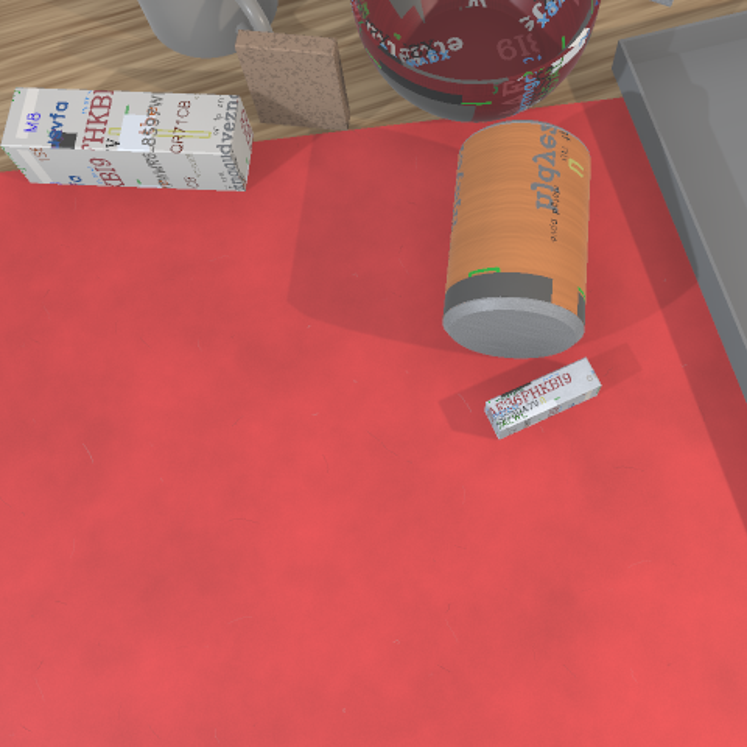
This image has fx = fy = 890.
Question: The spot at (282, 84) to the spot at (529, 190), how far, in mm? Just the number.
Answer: 169

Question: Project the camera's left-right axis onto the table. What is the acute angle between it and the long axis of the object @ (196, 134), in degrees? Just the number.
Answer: 4

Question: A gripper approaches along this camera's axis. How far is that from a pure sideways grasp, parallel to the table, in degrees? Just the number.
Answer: 70

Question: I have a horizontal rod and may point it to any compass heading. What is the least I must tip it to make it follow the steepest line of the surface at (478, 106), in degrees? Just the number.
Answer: 80

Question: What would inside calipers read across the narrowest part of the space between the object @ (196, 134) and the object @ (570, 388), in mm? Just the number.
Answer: 199

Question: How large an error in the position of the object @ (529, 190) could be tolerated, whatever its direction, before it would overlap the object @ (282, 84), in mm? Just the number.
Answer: 81

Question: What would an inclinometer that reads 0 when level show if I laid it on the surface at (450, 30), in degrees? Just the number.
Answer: 0

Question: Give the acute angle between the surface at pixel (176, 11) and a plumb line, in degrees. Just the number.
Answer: 1

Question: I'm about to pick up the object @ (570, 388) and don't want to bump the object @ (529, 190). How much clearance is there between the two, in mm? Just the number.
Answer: 8

